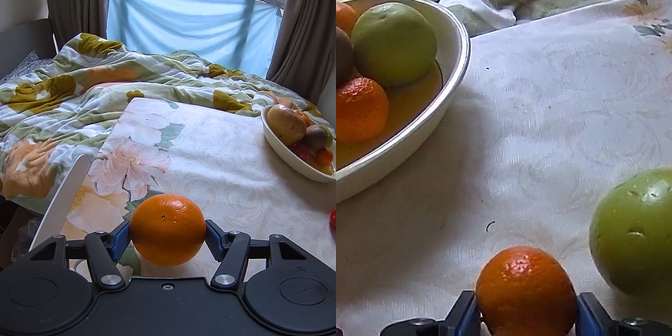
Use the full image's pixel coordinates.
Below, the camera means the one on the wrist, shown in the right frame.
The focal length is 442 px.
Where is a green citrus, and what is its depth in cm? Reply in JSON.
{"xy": [394, 40], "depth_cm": 22.0}
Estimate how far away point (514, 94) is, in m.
0.249
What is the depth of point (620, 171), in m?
0.208
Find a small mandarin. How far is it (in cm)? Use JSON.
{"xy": [526, 299], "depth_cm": 12.2}
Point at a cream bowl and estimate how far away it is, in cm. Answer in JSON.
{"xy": [427, 115], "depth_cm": 18.9}
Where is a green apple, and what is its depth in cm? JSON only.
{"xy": [661, 236], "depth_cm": 13.5}
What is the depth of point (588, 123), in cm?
23.0
